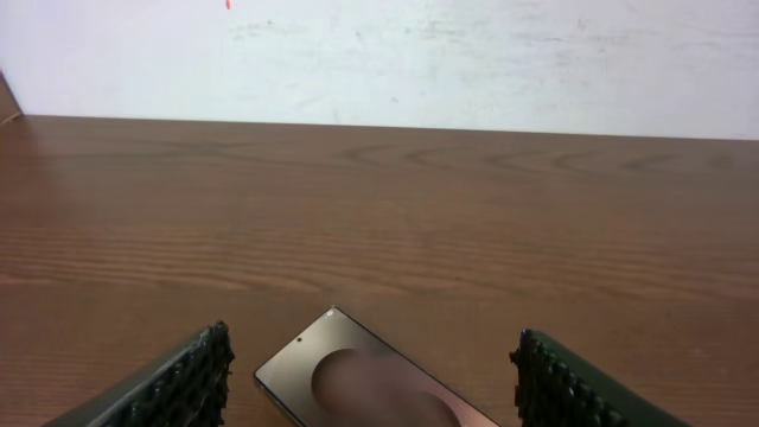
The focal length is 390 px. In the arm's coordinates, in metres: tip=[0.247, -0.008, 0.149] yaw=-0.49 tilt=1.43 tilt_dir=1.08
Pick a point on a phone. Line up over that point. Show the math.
Phone: pixel (340, 381)
Where the gripper would land: below the picture
Error right in the picture ≈ -0.020 m
Error up in the picture ≈ 0.084 m
Picture right, in the arm's axes = (cos(yaw), sin(yaw)) = (cos(-0.49), sin(-0.49)) = (0.882, -0.471)
Picture up, in the arm's axes = (-sin(yaw), cos(yaw)) = (0.471, 0.882)
Move = error right × picture right + error up × picture up = -0.020 × (0.882, -0.471) + 0.084 × (0.471, 0.882) = (0.022, 0.084) m
New position = tip + move = (0.247, -0.008) + (0.022, 0.084) = (0.269, 0.076) m
Distance to move = √(0.022² + 0.084²) = 0.087 m
Lined up to begin with (within 0.02 m)? 0.087 ≥ 0.02, so no
